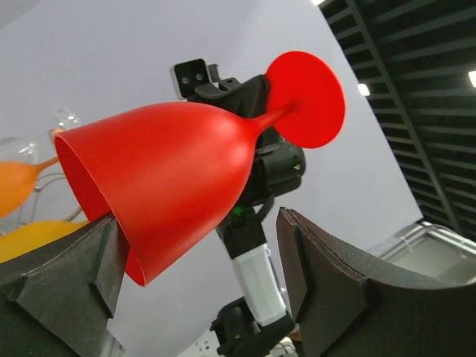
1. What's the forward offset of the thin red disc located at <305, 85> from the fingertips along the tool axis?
11.1cm
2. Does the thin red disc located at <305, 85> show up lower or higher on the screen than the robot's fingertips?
higher
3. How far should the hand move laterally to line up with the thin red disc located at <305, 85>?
right 6.8cm
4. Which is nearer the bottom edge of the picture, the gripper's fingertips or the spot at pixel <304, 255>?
the spot at pixel <304, 255>
